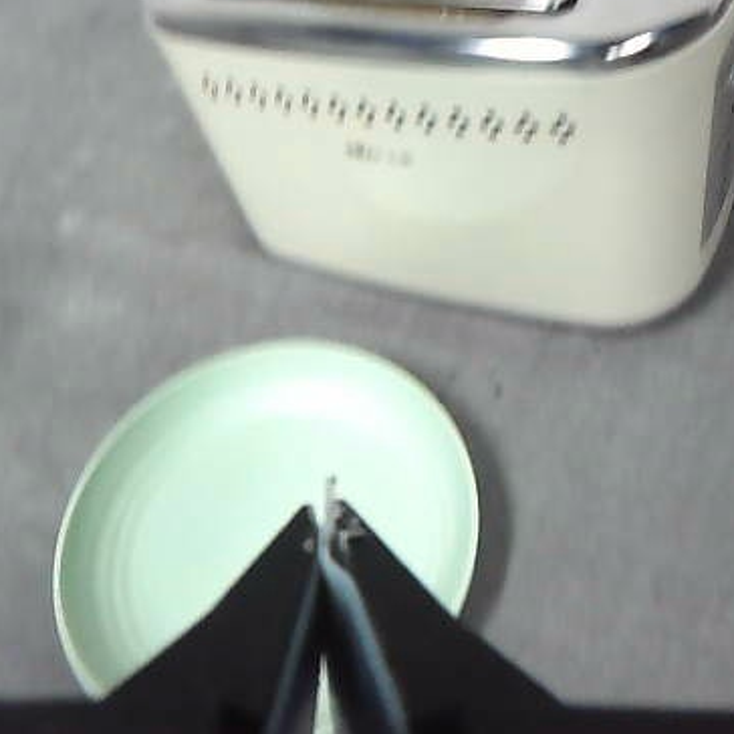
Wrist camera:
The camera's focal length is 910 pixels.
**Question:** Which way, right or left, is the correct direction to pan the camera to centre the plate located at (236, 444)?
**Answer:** Left.

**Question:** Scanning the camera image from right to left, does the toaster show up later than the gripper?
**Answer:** No.

